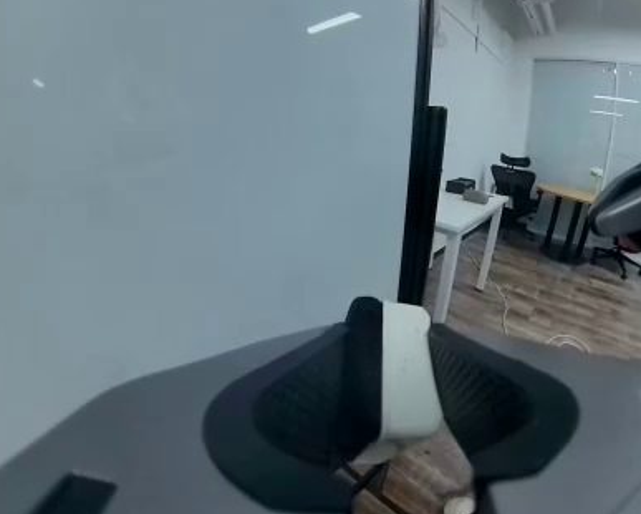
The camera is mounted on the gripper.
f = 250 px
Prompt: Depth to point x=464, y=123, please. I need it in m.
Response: About 1.701 metres.

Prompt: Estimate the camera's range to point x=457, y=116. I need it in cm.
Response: About 161.0 centimetres.

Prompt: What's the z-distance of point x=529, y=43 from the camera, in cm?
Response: About 163.8 centimetres.

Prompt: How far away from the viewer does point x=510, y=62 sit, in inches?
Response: About 71.8 inches.

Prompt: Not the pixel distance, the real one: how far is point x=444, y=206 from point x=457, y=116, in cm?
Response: About 101.8 centimetres.

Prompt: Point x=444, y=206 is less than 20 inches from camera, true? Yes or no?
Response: No.

